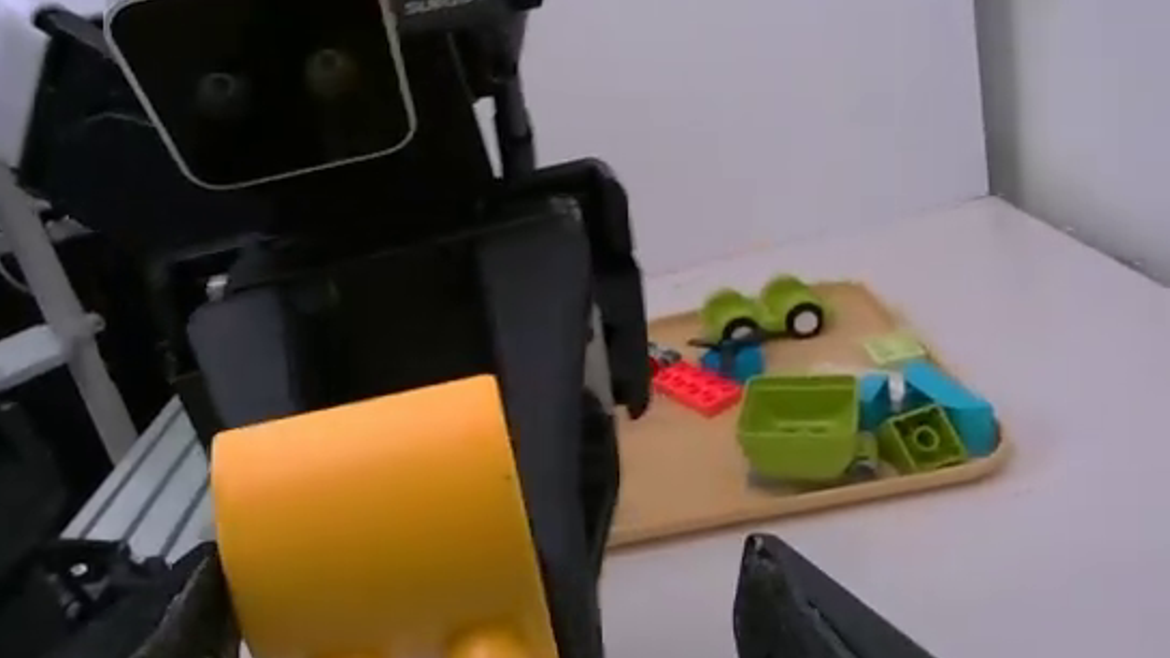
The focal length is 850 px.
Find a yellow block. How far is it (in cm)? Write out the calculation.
Location: (368, 521)
Edges: (238, 619), (535, 553)
Size in the image = √((535 - 238)² + (619 - 553)²) = 304 px
Physical size ≈ 3.1 cm
Depth = focal length · physical size / size in the image = 850 · 3.1 / 304 = 8.7 cm
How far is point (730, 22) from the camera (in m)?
0.75
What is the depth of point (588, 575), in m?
0.12
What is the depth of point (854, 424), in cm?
45.7
